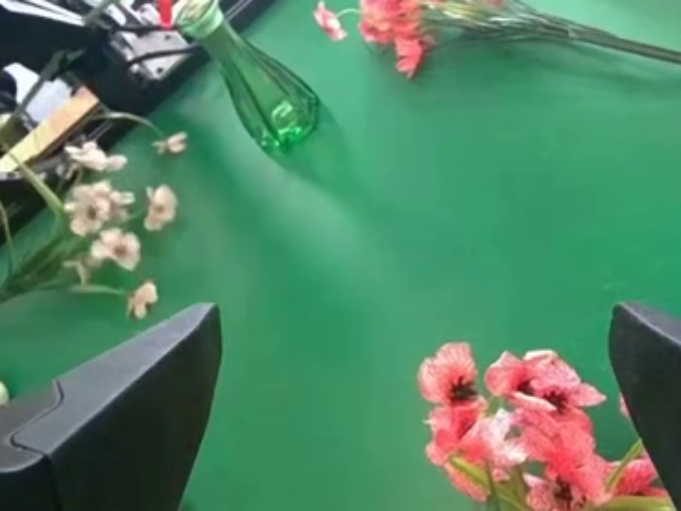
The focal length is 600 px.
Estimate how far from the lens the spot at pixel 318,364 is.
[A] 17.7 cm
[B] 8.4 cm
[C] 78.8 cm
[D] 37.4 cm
D
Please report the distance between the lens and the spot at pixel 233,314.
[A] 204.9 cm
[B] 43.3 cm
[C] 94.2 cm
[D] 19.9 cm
B
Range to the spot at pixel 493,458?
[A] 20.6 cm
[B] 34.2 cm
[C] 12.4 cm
A
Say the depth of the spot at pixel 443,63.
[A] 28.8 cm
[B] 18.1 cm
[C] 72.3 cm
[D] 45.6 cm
D
